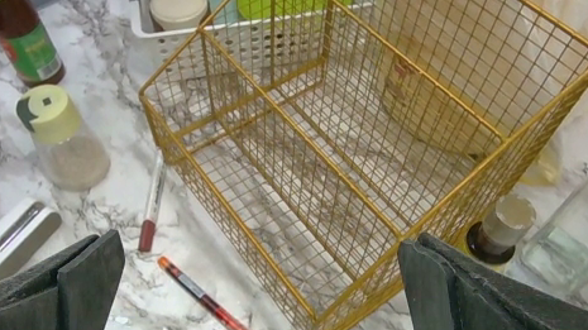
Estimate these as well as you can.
Viewing this photo the right way up, on which side of the pale lid @ x=180, y=3 does the sauce bottle @ x=12, y=15 appear: left or right? left
Cropping steadily from the right border, which object starts losing pixels first: the yellow-green lid @ x=47, y=113 or the pale lid @ x=180, y=3? the pale lid
With y growing downward, would a filter keeping objects whose y is greater than the y of the sauce bottle @ x=12, y=15 keep the yellow-green lid @ x=47, y=113? yes
Treating the image as a 2D array with row 0 at the bottom, is the yellow-green lid @ x=47, y=113 in a higher-numbered row than the sauce bottle @ x=12, y=15? no
